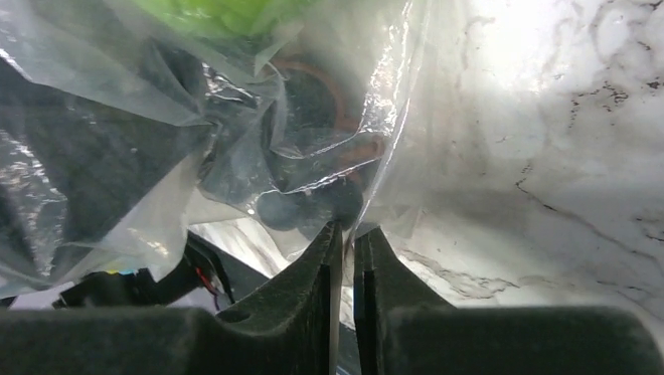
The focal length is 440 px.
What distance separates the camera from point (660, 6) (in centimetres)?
7.5

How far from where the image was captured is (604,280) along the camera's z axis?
11.3 cm

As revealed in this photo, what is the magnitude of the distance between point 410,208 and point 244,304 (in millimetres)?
94

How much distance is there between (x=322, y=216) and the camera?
16.9 cm

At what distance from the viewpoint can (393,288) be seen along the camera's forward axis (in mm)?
87

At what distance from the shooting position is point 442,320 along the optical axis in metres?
0.03

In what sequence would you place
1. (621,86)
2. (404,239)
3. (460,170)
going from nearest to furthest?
(621,86), (460,170), (404,239)

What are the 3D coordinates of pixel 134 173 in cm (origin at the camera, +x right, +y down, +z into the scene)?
(-7.5, -0.5, 17.3)

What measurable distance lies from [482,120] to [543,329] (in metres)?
0.10

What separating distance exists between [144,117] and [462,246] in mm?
125

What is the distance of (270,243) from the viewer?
1.060 ft

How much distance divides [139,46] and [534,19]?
0.12 m

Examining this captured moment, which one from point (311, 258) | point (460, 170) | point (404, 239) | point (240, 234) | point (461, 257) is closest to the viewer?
point (311, 258)

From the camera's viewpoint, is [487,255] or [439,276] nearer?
[487,255]

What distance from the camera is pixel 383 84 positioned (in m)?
0.14

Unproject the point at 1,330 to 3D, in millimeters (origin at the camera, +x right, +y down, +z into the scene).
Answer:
(-25, 11, 36)

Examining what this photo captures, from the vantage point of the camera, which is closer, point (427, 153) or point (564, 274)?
point (564, 274)

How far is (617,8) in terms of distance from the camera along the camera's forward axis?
0.08 metres

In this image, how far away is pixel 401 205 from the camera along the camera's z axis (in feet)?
0.53

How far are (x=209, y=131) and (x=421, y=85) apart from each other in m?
0.09

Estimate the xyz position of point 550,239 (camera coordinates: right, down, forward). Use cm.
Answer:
(6.4, 1.5, 12.1)

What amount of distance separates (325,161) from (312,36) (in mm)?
45

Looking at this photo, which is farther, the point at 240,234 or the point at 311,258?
the point at 240,234
